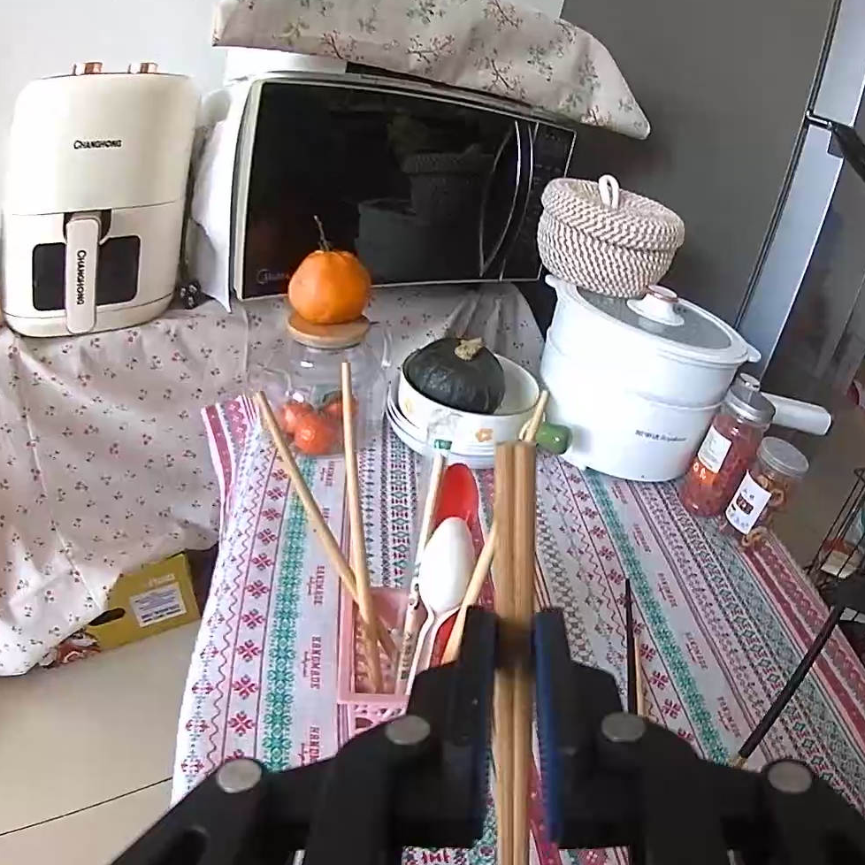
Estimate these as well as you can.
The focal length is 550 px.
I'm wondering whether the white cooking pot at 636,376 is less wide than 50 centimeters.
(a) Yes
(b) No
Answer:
(a)
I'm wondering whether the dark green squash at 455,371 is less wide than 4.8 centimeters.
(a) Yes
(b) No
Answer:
(b)
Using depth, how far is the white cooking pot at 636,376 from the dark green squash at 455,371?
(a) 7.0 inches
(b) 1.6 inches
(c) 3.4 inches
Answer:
(a)
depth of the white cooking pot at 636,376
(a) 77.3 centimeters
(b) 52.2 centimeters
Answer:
(b)
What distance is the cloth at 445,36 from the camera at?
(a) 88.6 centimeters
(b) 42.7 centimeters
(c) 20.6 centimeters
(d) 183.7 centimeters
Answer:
(b)
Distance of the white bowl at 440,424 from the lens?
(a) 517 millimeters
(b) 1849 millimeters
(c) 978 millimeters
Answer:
(a)
